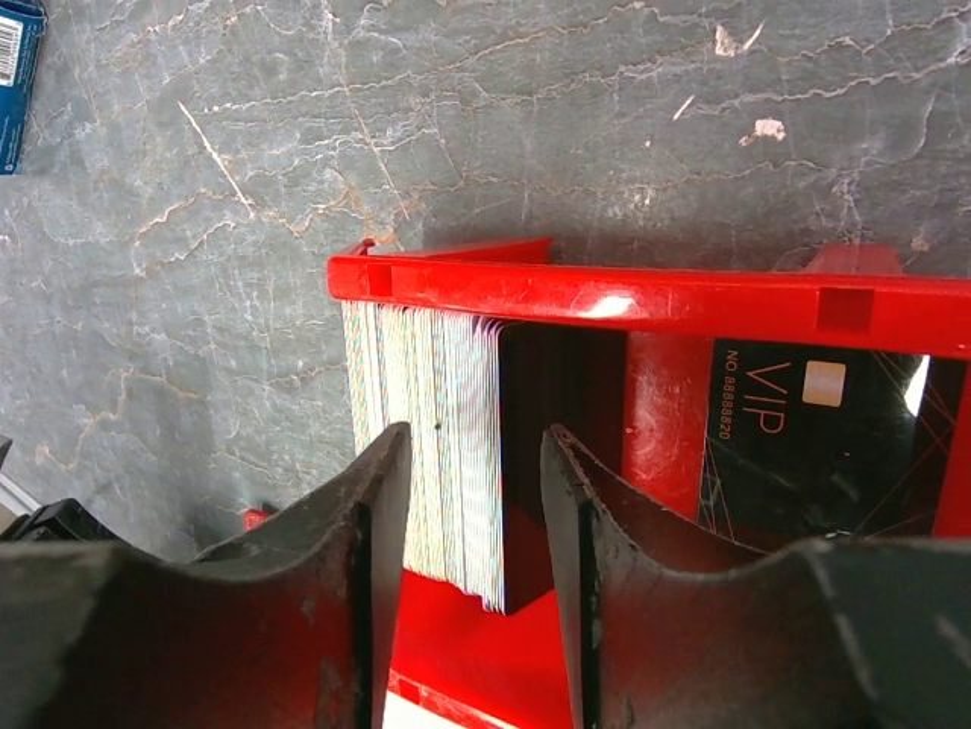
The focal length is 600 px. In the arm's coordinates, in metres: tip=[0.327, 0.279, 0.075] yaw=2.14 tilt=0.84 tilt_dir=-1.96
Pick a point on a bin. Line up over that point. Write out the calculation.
Bin: pixel (607, 296)
Where the gripper would land: (489, 428)
Error right in the image ≈ 0.039 m
Error up in the image ≈ 0.039 m
Image right, in the arm's axes = (cos(yaw), sin(yaw)) = (cos(2.14), sin(2.14)) = (-0.539, 0.842)
Image up, in the arm's axes = (-sin(yaw), cos(yaw)) = (-0.842, -0.539)
Move = error right × image right + error up × image up = 0.039 × (-0.539, 0.842) + 0.039 × (-0.842, -0.539) = (-0.054, 0.012) m
Goal = tip + move = (0.327, 0.279) + (-0.054, 0.012) = (0.273, 0.291) m
Distance to move = √((-0.054)² + 0.012²) = 0.055 m
Already lined up (within 0.02 m)? 0.055 ≥ 0.02, so no
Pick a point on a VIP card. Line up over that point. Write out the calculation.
VIP card: pixel (803, 441)
Where the gripper would land: (489, 428)
Error right in the image ≈ 0.071 m
Error up in the image ≈ 0.002 m
Image right, in the arm's axes = (cos(yaw), sin(yaw)) = (cos(2.14), sin(2.14)) = (-0.539, 0.842)
Image up, in the arm's axes = (-sin(yaw), cos(yaw)) = (-0.842, -0.539)
Move = error right × image right + error up × image up = 0.071 × (-0.539, 0.842) + 0.002 × (-0.842, -0.539) = (-0.040, 0.059) m
Goal = tip + move = (0.327, 0.279) + (-0.040, 0.059) = (0.287, 0.338) m
Distance to move = √((-0.040)² + 0.059²) = 0.071 m
Already lined up (within 0.02 m)? 0.071 ≥ 0.02, so no
